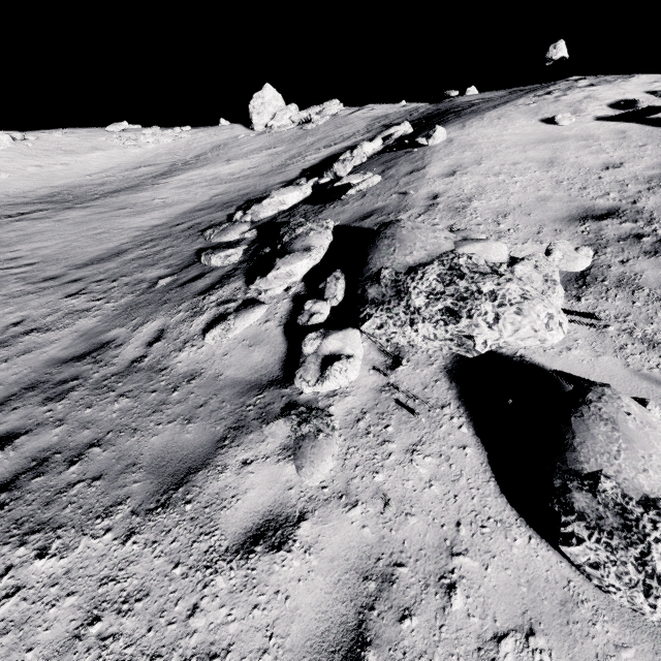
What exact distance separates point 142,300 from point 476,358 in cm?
682

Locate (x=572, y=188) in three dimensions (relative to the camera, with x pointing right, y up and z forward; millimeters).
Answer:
(4795, 2811, 6543)

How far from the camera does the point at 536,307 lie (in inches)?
131

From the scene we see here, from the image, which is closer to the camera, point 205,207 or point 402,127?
point 402,127

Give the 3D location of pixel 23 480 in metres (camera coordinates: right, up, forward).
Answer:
(-3.49, -1.71, 3.75)

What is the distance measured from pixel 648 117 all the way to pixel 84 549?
14.4 m

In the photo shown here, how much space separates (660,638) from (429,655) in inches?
56.6

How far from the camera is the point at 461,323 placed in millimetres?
3551

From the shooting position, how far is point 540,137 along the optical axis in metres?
8.79

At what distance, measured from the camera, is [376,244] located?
4977mm

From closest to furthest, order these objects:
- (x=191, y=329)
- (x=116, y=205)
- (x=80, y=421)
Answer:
(x=80, y=421) < (x=191, y=329) < (x=116, y=205)

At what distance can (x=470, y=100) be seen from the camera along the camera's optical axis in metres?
15.5

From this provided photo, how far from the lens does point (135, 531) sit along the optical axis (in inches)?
120

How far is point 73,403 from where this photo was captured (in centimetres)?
483

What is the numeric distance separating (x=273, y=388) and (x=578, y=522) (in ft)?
10.8

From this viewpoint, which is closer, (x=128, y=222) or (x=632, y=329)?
(x=632, y=329)

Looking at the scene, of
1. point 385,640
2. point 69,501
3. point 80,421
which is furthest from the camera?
point 80,421

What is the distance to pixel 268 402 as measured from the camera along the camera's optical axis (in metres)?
4.15

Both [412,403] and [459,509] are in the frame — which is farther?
[412,403]

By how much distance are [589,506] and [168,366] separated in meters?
5.29

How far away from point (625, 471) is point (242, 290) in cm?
557

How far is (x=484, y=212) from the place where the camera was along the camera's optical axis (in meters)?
6.19

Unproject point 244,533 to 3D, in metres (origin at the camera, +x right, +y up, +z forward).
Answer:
(-0.77, -1.81, 2.94)
